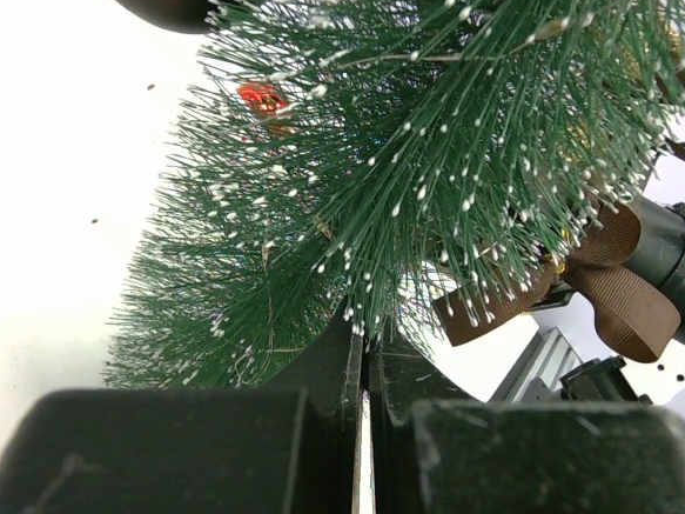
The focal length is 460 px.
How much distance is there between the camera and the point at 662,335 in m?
0.216

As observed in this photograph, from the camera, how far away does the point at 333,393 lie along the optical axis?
2.92 inches

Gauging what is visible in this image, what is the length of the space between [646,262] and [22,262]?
1.222 feet

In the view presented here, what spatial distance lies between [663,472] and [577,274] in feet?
0.631

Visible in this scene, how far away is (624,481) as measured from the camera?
2.9 centimetres

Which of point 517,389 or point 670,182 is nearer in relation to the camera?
point 517,389

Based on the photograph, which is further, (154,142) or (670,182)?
(670,182)

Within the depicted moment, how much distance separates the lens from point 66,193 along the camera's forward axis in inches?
14.40

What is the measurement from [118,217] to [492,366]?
50.4 centimetres

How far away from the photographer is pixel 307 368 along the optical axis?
8.8 cm

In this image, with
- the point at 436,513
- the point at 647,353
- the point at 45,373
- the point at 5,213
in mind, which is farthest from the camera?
the point at 5,213

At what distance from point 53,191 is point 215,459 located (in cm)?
39.7

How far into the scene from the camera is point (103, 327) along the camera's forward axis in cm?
32.5

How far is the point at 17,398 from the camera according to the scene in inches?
10.62

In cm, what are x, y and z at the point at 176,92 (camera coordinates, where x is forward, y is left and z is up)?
(53.0, 19.0, 18.9)

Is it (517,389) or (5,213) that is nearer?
(5,213)

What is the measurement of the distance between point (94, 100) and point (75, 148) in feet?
0.239

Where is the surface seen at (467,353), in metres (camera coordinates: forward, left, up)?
(0.610, -0.167, -0.129)

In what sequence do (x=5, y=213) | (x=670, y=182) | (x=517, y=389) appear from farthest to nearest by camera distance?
(x=670, y=182) > (x=517, y=389) > (x=5, y=213)

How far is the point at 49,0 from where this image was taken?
1.585 ft

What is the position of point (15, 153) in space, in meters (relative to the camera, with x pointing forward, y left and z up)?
(0.357, 0.249, 0.079)

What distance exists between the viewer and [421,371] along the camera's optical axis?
0.087 m

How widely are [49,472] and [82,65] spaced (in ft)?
1.740
